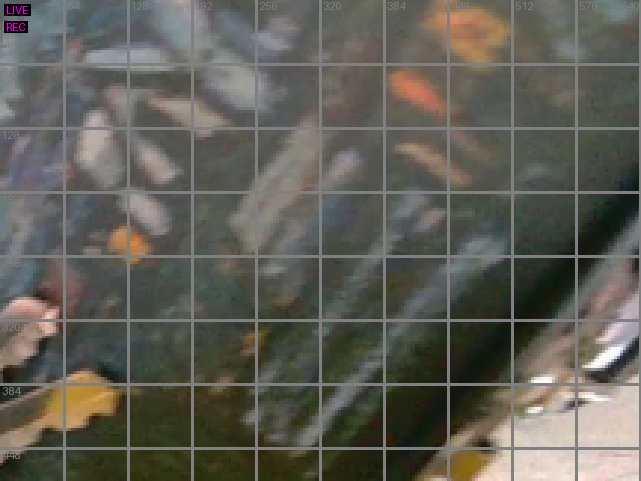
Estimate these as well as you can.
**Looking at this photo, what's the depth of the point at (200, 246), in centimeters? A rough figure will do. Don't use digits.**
Seven centimetres.

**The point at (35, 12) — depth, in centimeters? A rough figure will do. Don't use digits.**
Seven centimetres.

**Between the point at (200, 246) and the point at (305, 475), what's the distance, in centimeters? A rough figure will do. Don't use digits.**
Two centimetres.

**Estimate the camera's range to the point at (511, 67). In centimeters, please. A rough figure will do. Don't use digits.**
Five centimetres.

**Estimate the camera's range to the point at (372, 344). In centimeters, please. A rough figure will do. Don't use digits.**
Six centimetres.

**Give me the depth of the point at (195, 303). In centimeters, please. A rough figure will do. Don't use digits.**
Seven centimetres.

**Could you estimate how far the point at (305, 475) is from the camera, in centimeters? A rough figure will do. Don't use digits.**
Seven centimetres.

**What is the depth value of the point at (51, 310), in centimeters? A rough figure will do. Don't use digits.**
Eight centimetres.

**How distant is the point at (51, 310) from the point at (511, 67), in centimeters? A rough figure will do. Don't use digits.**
Five centimetres.

